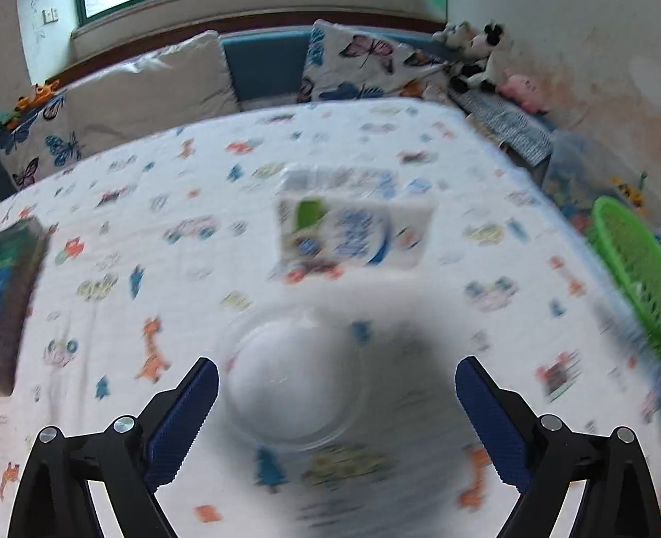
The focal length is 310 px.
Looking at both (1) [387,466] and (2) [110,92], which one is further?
(2) [110,92]

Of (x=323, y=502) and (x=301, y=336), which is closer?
(x=323, y=502)

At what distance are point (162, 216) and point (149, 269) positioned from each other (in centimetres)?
6.8

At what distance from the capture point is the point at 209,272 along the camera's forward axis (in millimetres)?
231

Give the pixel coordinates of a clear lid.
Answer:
[293, 385]

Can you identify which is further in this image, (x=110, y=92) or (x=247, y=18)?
(x=247, y=18)

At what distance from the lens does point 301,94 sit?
0.990 metres

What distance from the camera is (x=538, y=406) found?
0.542 ft

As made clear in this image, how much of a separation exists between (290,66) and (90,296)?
1.054 metres

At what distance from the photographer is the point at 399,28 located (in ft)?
3.808

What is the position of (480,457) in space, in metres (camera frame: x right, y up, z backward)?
(0.092, -0.116, -0.147)

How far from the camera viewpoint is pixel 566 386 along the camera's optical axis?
6.78 inches

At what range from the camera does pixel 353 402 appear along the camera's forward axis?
17.3 centimetres

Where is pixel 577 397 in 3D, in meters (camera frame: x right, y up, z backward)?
(0.192, -0.099, -0.165)

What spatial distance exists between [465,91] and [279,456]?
4.488 feet

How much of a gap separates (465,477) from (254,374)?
0.147 meters

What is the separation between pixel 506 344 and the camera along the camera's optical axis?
198mm

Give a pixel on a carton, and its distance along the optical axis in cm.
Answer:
(353, 230), 21.1 cm

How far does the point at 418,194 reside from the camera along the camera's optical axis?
20.0cm
